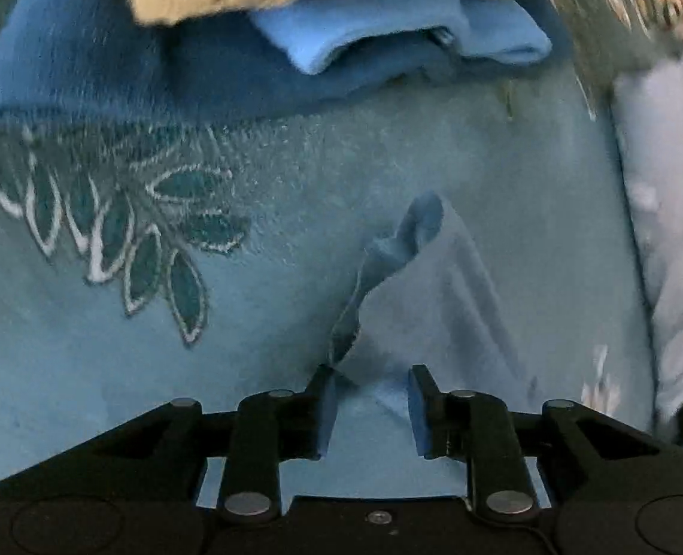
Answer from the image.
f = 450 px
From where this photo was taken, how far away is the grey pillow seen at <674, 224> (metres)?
Roughly 0.341 metres.

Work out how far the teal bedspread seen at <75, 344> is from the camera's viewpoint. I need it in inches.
Roughly 4.4 inches.

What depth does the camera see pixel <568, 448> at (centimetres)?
Roughly 7.2 centimetres.

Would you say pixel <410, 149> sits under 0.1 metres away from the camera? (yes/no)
No.

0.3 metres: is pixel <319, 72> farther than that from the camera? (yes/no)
No.

